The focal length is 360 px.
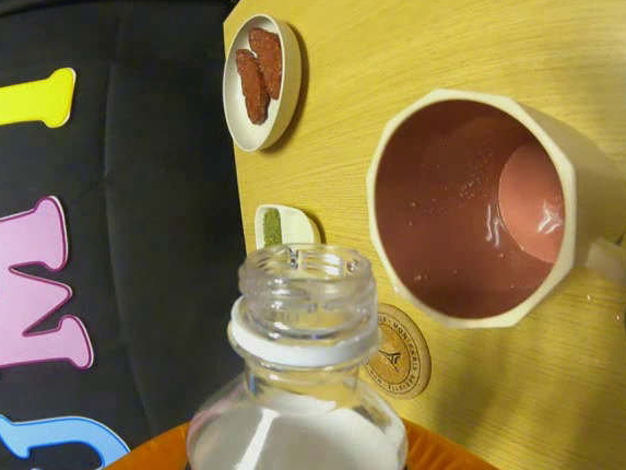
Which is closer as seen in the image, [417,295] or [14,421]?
[417,295]

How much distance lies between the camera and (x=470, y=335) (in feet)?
0.727

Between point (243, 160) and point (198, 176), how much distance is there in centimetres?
15.6

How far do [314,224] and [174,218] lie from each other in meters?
0.363

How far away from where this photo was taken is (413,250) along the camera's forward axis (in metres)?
0.142

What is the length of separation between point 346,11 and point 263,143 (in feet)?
0.701

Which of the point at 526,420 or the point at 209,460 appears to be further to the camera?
the point at 526,420

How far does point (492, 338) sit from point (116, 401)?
661mm

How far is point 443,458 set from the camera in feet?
0.281

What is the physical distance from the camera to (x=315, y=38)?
342 mm

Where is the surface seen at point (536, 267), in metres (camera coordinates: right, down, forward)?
(0.111, 0.015, 0.152)

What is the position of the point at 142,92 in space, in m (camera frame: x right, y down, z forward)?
(-0.345, -0.351, 0.630)

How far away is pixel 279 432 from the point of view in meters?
0.076

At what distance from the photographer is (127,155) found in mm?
606

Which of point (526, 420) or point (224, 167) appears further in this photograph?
point (224, 167)

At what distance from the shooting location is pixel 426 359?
0.252 metres

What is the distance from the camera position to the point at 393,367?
0.282m
